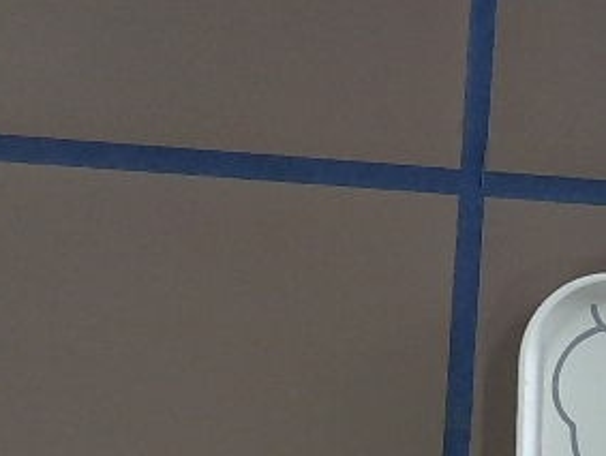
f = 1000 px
What depth does the camera see the surface at (566, 328) at? Report lengths in cm. Tell me briefly. Around 36.6 cm.
Estimate the distance between the camera and the surface at (144, 183). Report lengths in cm. Tell me briefly. Roughly 38.6 cm.
From the camera's point of view, is the surface at (283, 170) more than 60 cm away? Return a boolean. false
I'd like the distance from the camera to the surface at (54, 99). Report lengths in cm. Tell me briefly. Roughly 39.2 cm from the viewpoint.
From the camera, how far is the surface at (506, 84)? Report lengths in cm. Tell me briefly. I'd say 38.1 cm.
The surface at (7, 50) and the surface at (536, 157): distance? Report lengths in cm. Tell me briefly. They're about 20.0 cm apart.
How far back from the lens is the surface at (7, 50)? Report lengths in cm. Tell me briefly. It's roughly 39.5 cm from the lens.
